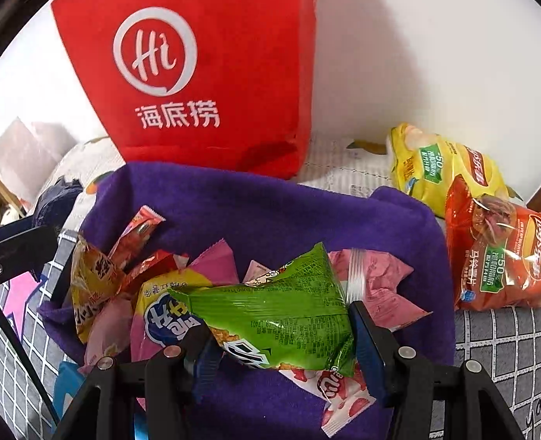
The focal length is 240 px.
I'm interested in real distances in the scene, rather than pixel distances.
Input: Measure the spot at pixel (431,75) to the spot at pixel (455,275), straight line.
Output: 227 millimeters
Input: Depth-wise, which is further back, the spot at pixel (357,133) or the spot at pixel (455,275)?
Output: The spot at pixel (357,133)
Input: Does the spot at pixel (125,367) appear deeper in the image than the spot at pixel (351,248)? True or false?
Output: False
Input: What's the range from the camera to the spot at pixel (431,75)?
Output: 196 millimeters
